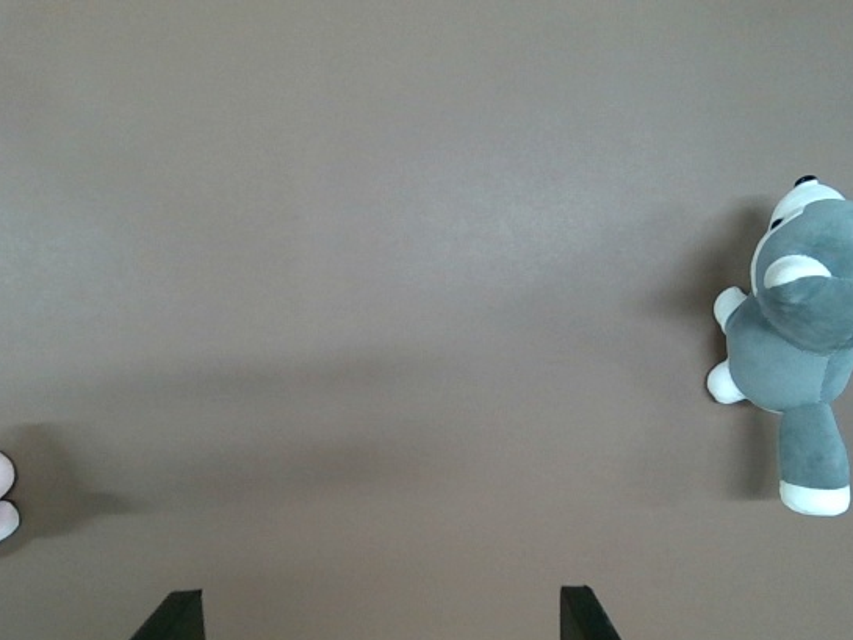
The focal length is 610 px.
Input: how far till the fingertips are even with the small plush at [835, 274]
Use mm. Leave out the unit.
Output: 278
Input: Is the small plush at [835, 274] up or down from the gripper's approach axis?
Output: up
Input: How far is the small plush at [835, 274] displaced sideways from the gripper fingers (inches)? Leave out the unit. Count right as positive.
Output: +12.2
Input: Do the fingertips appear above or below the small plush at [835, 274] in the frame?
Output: below
